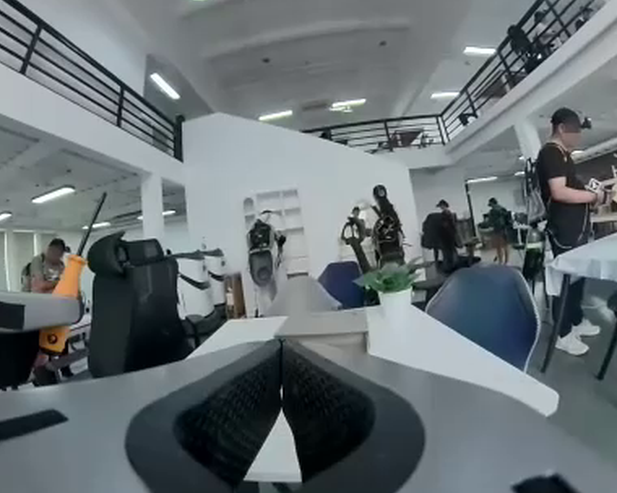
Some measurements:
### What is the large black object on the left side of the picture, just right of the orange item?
It is a black office chair with a headrest.

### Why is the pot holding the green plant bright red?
It's not red; the pot is white.

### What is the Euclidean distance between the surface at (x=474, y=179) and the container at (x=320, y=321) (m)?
6.88 meters

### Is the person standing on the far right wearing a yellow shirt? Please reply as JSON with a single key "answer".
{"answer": "no"}

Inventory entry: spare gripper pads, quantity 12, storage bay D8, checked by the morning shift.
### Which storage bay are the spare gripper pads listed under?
The spare gripper pads are listed under storage bay D8.

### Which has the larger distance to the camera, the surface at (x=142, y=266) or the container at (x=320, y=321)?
the surface at (x=142, y=266)

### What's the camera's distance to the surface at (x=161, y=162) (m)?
3.33 meters

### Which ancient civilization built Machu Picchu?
Machu Picchu was built by the Inca civilization in the 15th century.

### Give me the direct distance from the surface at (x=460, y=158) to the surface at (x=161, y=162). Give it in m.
5.68 meters

